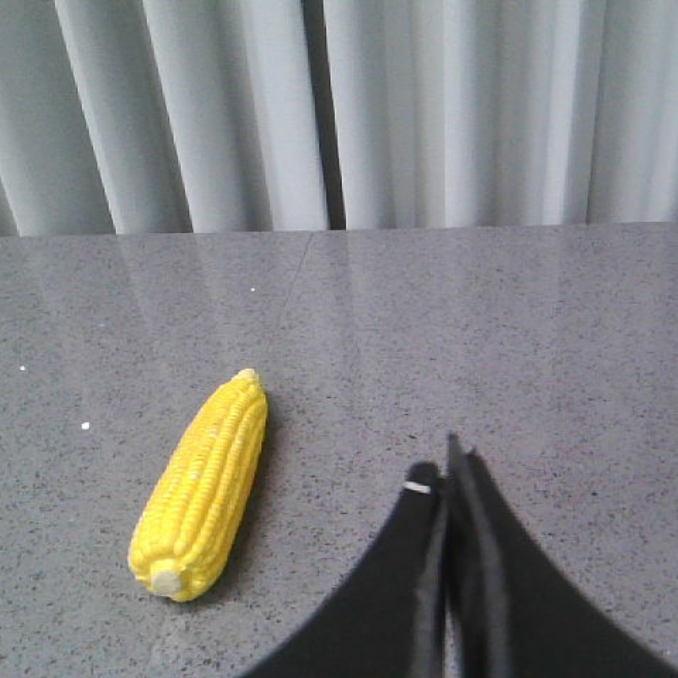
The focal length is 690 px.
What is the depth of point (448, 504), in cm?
9.6
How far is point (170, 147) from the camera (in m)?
0.767
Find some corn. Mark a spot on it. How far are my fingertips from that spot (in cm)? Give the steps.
Where the fingertips would meet: at (455, 513), depth ≈ 11.7 cm
Corn: at (189, 521), depth ≈ 35.4 cm
Forward = object depth - fingertip depth = 35.4 - 11.7 = 23.7 cm
Right of the fingertips ≈ -12.9 cm
Down from the fingertips ≈ 6.9 cm
Straight-line distance = √(forward² + right² + down²) = √(23.7² + (-12.9)² + 6.9²) = 27.9 cm
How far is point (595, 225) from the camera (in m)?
0.786
